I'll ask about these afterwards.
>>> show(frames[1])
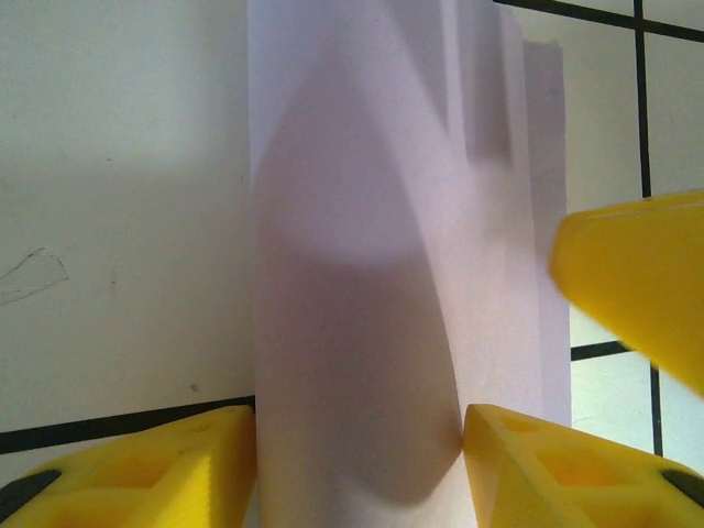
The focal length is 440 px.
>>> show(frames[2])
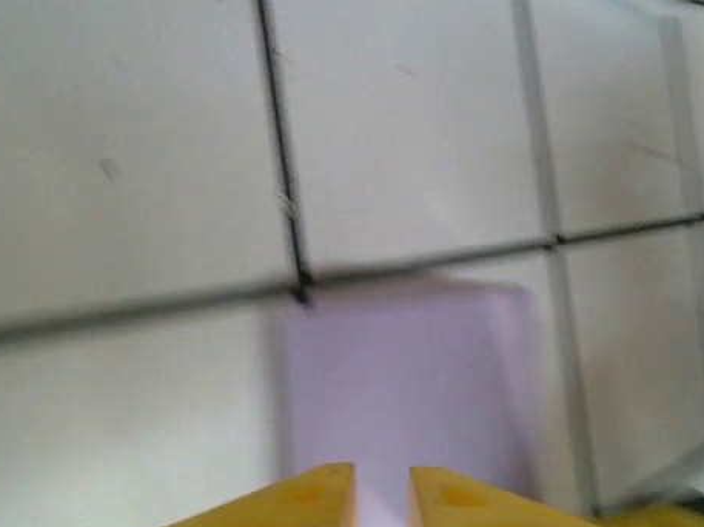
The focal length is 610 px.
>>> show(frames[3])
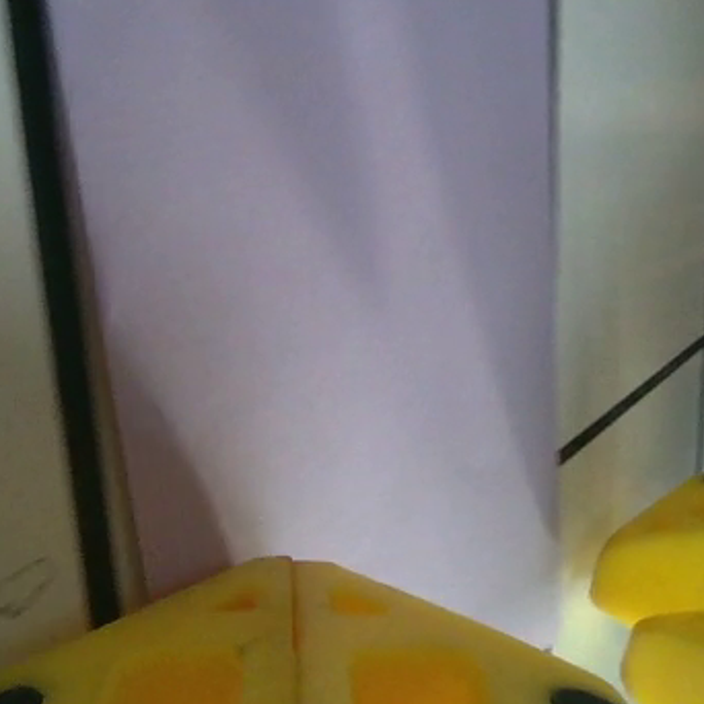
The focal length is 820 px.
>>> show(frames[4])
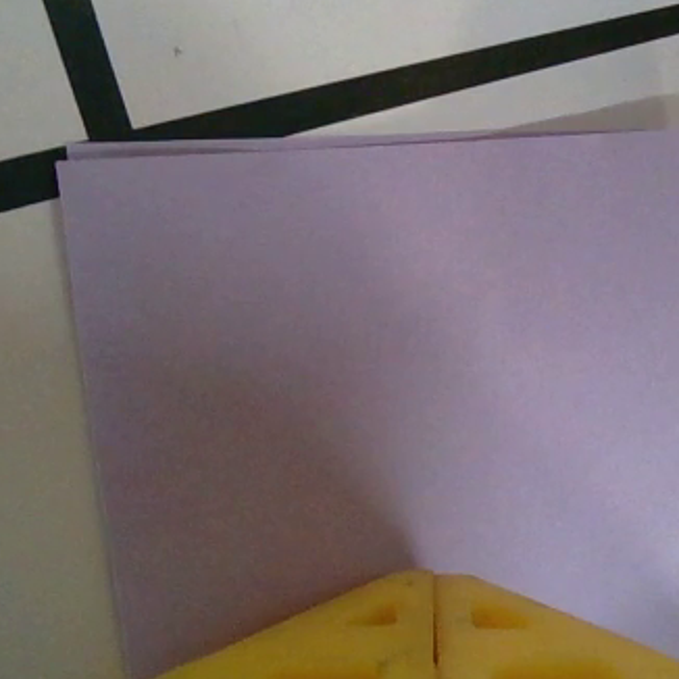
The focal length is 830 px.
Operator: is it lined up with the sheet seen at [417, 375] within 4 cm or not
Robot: yes
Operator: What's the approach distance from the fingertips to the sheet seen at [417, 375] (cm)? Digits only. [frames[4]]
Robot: 1.1
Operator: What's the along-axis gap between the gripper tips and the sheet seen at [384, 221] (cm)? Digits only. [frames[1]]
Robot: 2.4
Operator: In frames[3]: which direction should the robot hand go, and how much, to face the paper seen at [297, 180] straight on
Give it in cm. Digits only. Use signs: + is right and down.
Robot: (0.1, -4.3)
